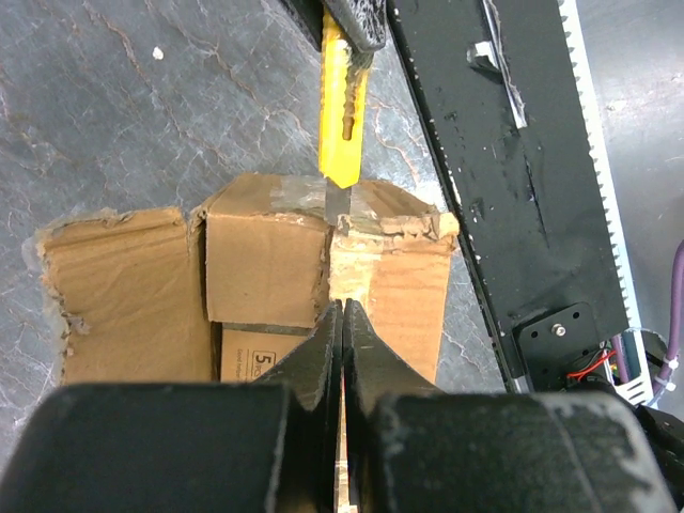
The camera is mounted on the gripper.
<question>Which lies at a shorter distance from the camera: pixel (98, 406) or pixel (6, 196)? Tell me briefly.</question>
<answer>Pixel (98, 406).</answer>
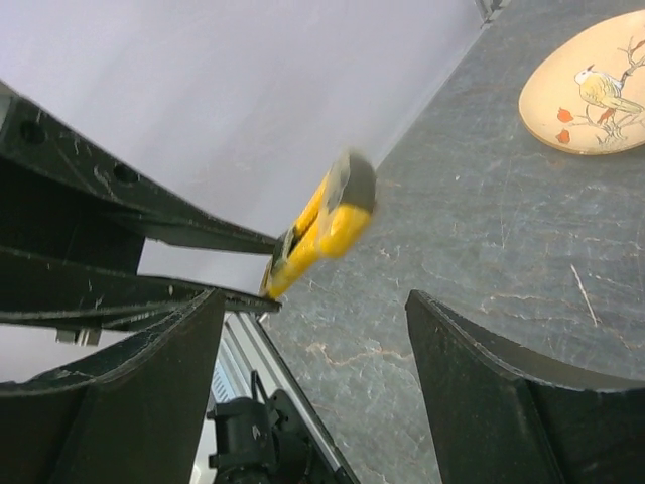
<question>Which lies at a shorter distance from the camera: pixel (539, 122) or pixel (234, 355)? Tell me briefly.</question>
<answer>Pixel (539, 122).</answer>
